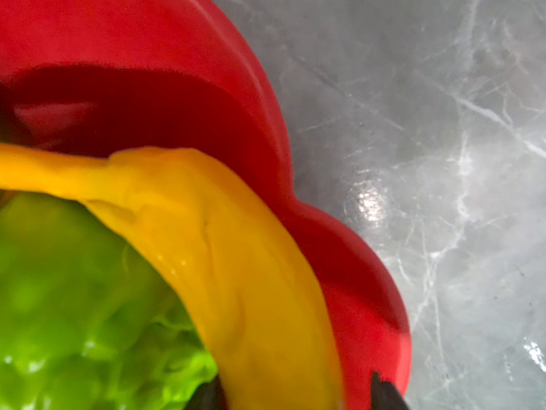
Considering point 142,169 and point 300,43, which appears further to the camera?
point 300,43

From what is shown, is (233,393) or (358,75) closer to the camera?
(233,393)

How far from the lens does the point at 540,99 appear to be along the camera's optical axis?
14.3cm

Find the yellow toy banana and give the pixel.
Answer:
(238, 272)

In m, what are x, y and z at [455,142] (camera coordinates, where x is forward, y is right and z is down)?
(0.147, 0.067, -0.021)

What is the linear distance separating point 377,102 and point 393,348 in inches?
2.91

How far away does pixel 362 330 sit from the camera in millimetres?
117

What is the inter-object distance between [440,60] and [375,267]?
7.5 centimetres

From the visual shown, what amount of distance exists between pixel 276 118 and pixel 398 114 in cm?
6.8

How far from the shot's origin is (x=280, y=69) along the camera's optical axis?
0.134 m

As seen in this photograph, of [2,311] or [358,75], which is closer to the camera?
[2,311]

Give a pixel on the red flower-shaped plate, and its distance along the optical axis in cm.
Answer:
[91, 2], 8.8 cm

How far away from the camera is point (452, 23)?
0.132 meters

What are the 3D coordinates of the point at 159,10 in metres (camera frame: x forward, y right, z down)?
(0.086, -0.024, -0.039)

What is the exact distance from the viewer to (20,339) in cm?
8.6

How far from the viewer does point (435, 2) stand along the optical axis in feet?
0.423

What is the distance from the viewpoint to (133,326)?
0.094 metres

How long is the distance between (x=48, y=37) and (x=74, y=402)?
7.6 cm

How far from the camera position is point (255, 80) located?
0.284ft
